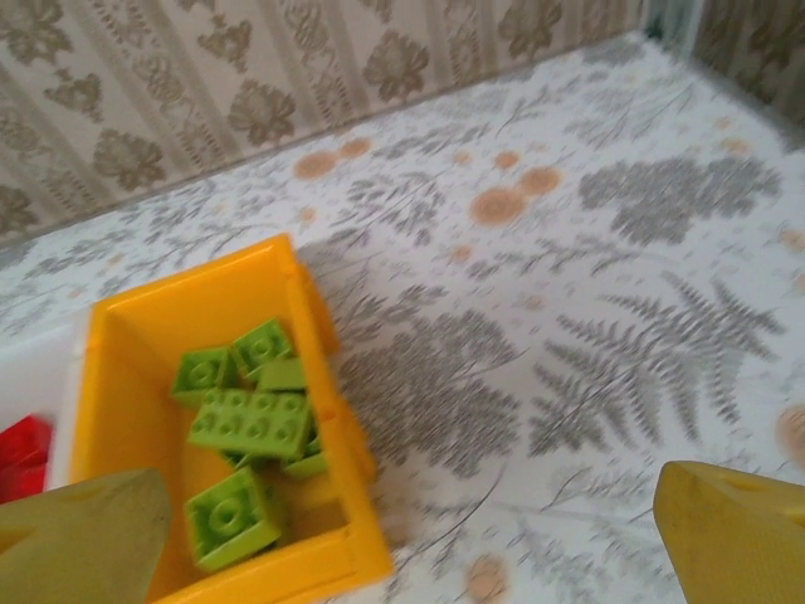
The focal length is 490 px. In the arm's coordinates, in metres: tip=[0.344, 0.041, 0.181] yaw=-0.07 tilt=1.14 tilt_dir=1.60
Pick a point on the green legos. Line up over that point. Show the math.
Green legos: pixel (248, 422)
Where the gripper would land: below the picture
Gap right in the picture ≈ -0.114 m
Gap up in the picture ≈ 0.086 m
Picture right, in the arm's axes = (cos(yaw), sin(yaw)) = (cos(-0.07), sin(-0.07)) = (0.998, -0.070)
Picture up, in the arm's axes = (-sin(yaw), cos(yaw)) = (0.070, 0.998)
Move = gap right * picture right + gap up * picture up = -0.114 * (0.998, -0.070) + 0.086 * (0.070, 0.998) = (-0.108, 0.094) m
New position = tip + move = (0.344, 0.041) + (-0.108, 0.094) = (0.236, 0.135) m
Distance to move = sqrt((-0.108)^2 + 0.094^2) = 0.143 m
Lined up before the move (within 0.02 m)? 0.143 >= 0.02, so no
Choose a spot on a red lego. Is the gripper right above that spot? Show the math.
Red lego: pixel (23, 447)
Where the gripper would land: below the picture
Gap right in the picture ≈ -0.270 m
Gap up in the picture ≈ 0.092 m
Picture right, in the arm's axes = (cos(yaw), sin(yaw)) = (cos(-0.07), sin(-0.07)) = (0.998, -0.070)
Picture up, in the arm's axes = (-sin(yaw), cos(yaw)) = (0.070, 0.998)
Move = gap right * picture right + gap up * picture up = -0.270 * (0.998, -0.070) + 0.092 * (0.070, 0.998) = (-0.263, 0.111) m
New position = tip + move = (0.344, 0.041) + (-0.263, 0.111) = (0.081, 0.152) m
Distance to move = sqrt((-0.263)^2 + 0.111^2) = 0.285 m
Lined up (within 0.02 m)? 0.285 >= 0.02, so no
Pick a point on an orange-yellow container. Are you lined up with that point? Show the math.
Orange-yellow container: pixel (189, 283)
Where the gripper would land: below the picture
Gap right in the picture ≈ -0.143 m
Gap up in the picture ≈ 0.155 m
Picture right, in the arm's axes = (cos(yaw), sin(yaw)) = (cos(-0.07), sin(-0.07)) = (0.998, -0.070)
Picture up, in the arm's axes = (-sin(yaw), cos(yaw)) = (0.070, 0.998)
Move = gap right * picture right + gap up * picture up = -0.143 * (0.998, -0.070) + 0.155 * (0.070, 0.998) = (-0.132, 0.165) m
New position = tip + move = (0.344, 0.041) + (-0.132, 0.165) = (0.212, 0.206) m
Distance to move = sqrt((-0.132)^2 + 0.165^2) = 0.211 m
Lined up (within 0.02 m)? 0.211 >= 0.02, so no
